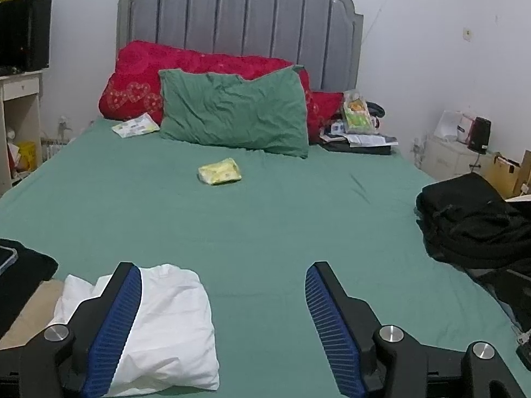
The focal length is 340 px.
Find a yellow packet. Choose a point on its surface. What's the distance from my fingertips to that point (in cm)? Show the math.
Where the fingertips would meet: pixel (224, 266), depth: about 13.1 cm
Yellow packet: pixel (220, 172), depth: about 100.7 cm
Ahead = object depth - fingertip depth = 100.7 - 13.1 = 87.6 cm
Right of the fingertips: about -1.4 cm
Down from the fingertips: about -5.3 cm
Total distance = sqrt(ahead^2 + right^2 + down^2) = sqrt(87.6^2 + (-1.4)^2 + (-5.3)^2) = 87.8 cm
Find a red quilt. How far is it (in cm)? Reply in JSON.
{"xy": [130, 80], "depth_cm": 153.0}
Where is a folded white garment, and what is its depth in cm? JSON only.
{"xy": [168, 330], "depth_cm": 39.8}
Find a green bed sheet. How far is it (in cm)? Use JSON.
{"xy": [272, 227], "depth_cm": 78.2}
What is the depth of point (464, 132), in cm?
199.0
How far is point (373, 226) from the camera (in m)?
0.808
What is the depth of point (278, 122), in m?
1.295
